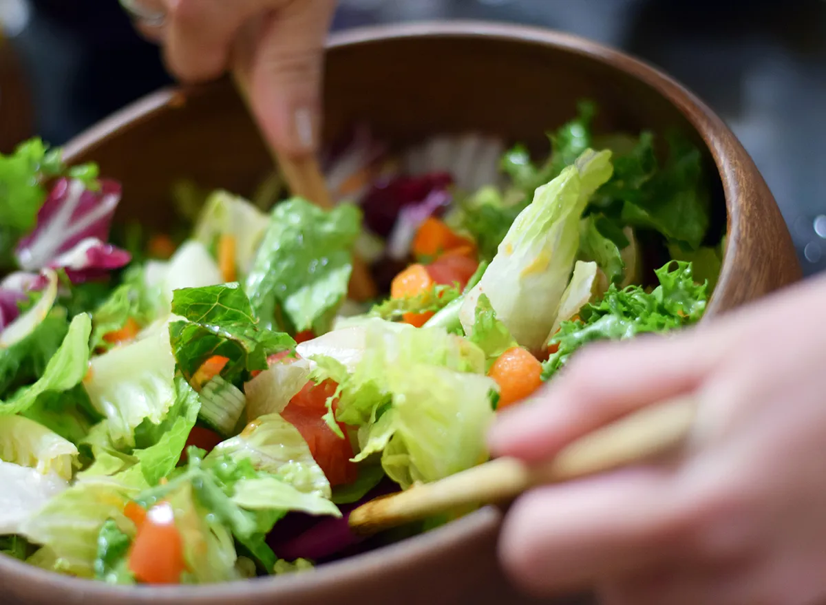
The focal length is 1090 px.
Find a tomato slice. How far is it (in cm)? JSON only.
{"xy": [321, 432], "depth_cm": 42.3}
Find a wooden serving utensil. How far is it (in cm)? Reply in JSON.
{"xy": [522, 478], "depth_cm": 32.1}
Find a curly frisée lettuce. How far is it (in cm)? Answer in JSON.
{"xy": [632, 314], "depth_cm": 40.8}
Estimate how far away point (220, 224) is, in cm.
56.9
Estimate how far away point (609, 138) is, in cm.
52.4
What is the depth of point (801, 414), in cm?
28.0
